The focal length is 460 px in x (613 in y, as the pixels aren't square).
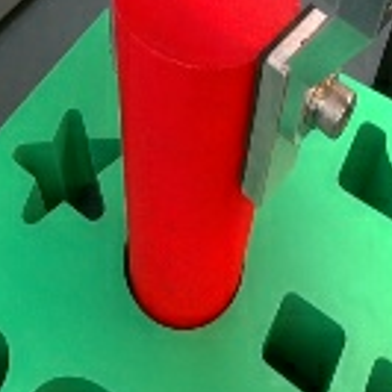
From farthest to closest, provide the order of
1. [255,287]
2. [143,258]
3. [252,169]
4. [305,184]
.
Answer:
[305,184]
[255,287]
[143,258]
[252,169]

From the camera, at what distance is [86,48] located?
0.25 meters

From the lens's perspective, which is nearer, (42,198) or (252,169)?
(252,169)

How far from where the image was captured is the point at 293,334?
0.20m

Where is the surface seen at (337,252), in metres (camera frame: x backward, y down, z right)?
(-0.197, 0.018, 0.059)

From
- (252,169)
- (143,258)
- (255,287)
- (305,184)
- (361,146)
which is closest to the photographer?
(252,169)

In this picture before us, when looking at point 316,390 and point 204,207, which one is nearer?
point 204,207

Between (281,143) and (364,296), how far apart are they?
0.09 meters

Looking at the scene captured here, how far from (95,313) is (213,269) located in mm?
52

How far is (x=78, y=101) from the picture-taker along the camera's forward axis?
22.9cm

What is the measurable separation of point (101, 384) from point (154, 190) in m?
0.07

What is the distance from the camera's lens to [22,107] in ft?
0.74

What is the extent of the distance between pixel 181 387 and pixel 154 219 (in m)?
0.05

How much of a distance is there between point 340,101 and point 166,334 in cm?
9.9

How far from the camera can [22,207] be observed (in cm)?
20.1

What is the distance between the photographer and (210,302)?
173mm

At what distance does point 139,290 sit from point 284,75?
9.7 cm

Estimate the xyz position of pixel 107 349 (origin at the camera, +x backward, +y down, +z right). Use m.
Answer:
(-0.174, 0.044, -0.034)

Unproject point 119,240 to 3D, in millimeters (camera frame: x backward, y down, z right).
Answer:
(-195, 14, -33)

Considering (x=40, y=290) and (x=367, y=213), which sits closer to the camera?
(x=40, y=290)

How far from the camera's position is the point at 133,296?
187mm

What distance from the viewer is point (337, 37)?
0.10 m

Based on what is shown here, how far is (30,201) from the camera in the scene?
20.7 centimetres
